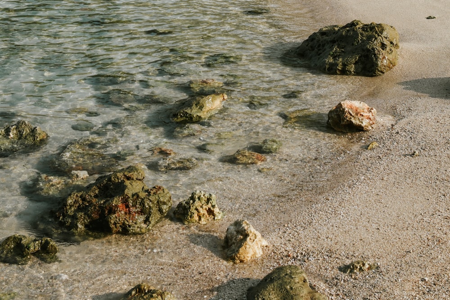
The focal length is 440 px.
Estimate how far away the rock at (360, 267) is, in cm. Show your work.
Opposite edges: (340, 271), (376, 262)
Actual size ≈ 33.5 cm
Apparent size = sqrt((376 - 340)^2 + (271 - 262)^2) = 37 px
Distance = focal length * actual size / apparent size = 440 * 33.5 / 37 = 398.4 cm
